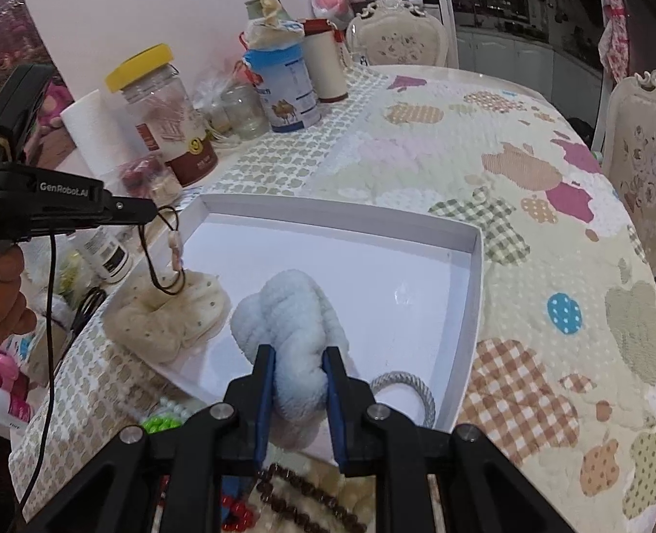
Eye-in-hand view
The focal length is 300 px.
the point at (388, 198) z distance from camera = 33.0 cm
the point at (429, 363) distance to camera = 20.1 cm
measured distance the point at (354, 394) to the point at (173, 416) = 20.2 cm
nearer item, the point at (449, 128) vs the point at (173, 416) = the point at (173, 416)
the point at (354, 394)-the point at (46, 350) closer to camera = the point at (354, 394)
